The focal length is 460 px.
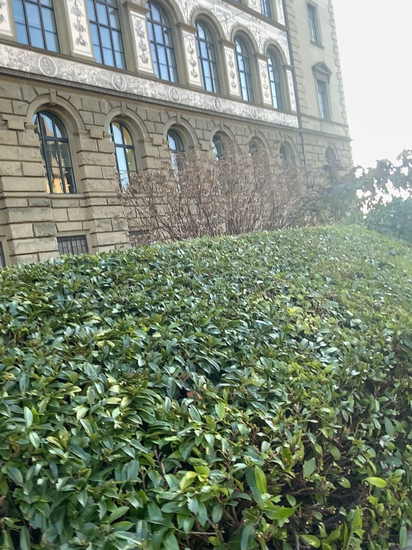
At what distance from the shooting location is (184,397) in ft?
5.58

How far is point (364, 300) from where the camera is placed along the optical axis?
2.81 metres

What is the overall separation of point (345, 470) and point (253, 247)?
1664 millimetres

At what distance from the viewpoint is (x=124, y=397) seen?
1585mm

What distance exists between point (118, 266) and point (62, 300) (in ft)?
1.56

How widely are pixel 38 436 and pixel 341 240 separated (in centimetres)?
316

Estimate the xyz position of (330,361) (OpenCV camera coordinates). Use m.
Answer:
(0.57, 0.42, 2.07)

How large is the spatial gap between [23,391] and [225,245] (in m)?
1.91

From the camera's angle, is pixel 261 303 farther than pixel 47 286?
Yes

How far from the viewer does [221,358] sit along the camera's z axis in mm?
1941

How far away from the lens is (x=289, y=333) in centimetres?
225

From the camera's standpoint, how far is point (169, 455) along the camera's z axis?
4.68 feet

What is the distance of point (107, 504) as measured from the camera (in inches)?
47.8

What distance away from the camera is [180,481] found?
128cm

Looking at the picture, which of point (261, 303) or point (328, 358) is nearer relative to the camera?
point (328, 358)

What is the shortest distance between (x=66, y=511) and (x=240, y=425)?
0.62 meters

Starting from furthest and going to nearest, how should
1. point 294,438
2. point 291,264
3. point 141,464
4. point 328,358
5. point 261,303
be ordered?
point 291,264 > point 261,303 > point 328,358 > point 294,438 > point 141,464

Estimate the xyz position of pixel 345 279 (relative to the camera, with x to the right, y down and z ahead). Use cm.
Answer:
(95, 7, 309)

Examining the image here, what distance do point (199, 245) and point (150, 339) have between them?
53.9 inches

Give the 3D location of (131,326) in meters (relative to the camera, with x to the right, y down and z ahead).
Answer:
(-0.32, 0.25, 1.95)

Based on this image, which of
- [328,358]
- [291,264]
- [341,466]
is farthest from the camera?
[291,264]

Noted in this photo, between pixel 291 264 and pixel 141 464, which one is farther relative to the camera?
pixel 291 264

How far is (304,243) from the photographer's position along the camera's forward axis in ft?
12.0
